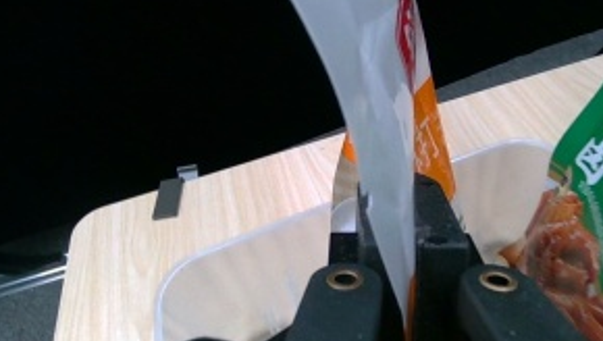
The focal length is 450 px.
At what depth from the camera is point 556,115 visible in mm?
388

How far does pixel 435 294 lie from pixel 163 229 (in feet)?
1.149

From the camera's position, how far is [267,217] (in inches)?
14.97

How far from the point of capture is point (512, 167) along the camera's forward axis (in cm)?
26.8

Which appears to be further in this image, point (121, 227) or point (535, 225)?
point (121, 227)

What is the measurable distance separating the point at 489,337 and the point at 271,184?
0.351 meters

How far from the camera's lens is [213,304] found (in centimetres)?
27.2

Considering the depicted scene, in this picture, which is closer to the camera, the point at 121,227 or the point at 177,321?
the point at 177,321

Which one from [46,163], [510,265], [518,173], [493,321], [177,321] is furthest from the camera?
[46,163]

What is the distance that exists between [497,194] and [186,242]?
0.246 meters

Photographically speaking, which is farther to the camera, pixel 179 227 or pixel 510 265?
pixel 179 227

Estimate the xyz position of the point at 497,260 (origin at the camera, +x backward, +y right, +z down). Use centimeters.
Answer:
(-30.1, 13.6, 6.3)

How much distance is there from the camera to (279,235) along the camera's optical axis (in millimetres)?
257

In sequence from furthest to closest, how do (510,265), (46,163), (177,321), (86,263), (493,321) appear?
(46,163), (86,263), (510,265), (177,321), (493,321)

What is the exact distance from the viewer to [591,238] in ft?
0.632

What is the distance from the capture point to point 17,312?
1181 mm

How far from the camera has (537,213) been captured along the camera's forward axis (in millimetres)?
254

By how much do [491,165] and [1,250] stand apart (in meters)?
1.309

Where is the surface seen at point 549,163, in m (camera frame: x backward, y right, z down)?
(-0.245, 0.142, -0.004)

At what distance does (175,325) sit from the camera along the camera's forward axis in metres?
0.241

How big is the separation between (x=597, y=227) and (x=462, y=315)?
164 mm

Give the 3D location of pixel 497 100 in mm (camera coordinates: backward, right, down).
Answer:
(-413, 187, -67)

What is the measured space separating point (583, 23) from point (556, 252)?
111.2 cm
